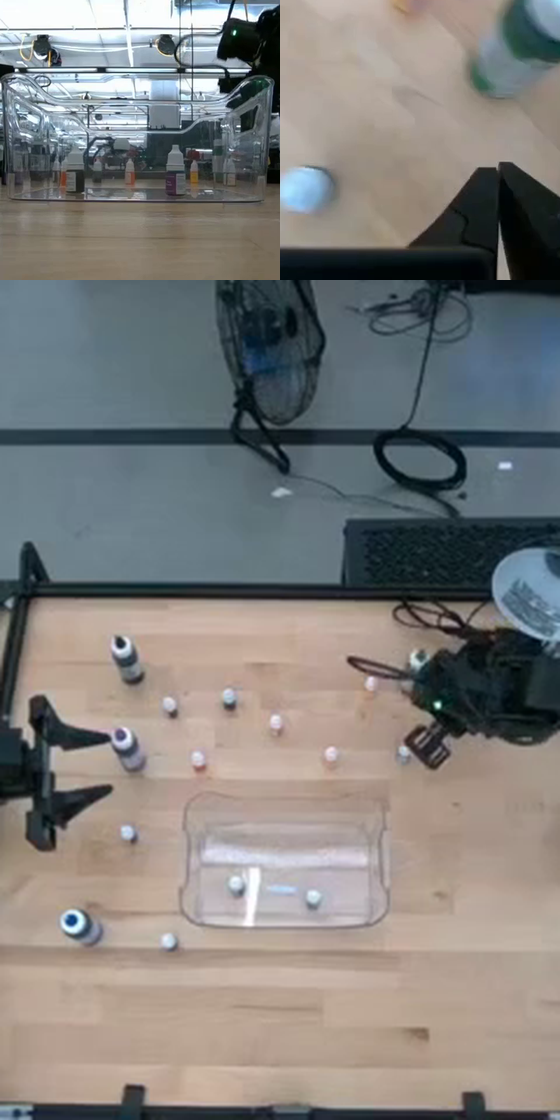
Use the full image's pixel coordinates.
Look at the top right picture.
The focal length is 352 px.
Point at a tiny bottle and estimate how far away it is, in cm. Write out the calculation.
Location: (305, 188)
Opposite edges: (304, 166), (304, 213)
Size in pixels = 213 − 166 = 47 px
True size ≈ 1.8 cm
Distance = focal length × true size / size in pixels = 352 × 1.8 / 47 = 13.5 cm
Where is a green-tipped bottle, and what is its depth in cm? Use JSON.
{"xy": [542, 27], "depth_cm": 12.1}
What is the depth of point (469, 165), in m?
0.185
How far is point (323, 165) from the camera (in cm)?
17.2
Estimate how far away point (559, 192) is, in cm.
19.2
